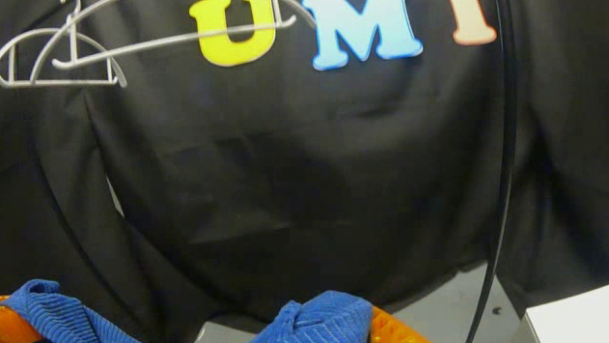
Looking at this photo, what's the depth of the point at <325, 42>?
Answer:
0.886 meters from the camera.
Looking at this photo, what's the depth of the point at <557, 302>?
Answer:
0.388 meters from the camera.
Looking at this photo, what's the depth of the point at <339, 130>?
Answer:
0.961 meters from the camera.
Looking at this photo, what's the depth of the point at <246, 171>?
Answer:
0.998 meters from the camera.
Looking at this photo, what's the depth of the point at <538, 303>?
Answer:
0.866 meters from the camera.
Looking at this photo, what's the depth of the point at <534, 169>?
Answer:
0.964 meters from the camera.
